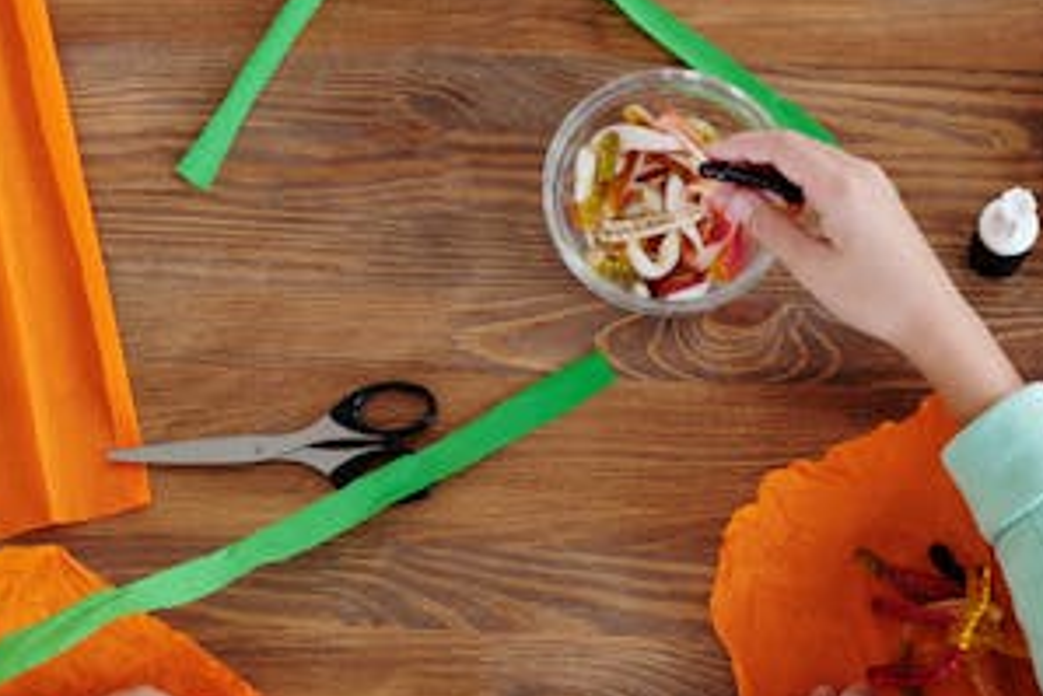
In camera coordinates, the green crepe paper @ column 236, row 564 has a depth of 124.1 centimetres.
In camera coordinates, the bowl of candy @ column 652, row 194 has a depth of 125.3 centimetres.
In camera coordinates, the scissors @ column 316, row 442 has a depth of 125.3 centimetres.
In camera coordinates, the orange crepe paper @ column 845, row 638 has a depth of 125.8 centimetres.
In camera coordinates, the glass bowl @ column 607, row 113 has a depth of 128.8 centimetres.
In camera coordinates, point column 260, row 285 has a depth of 127.1 centimetres.
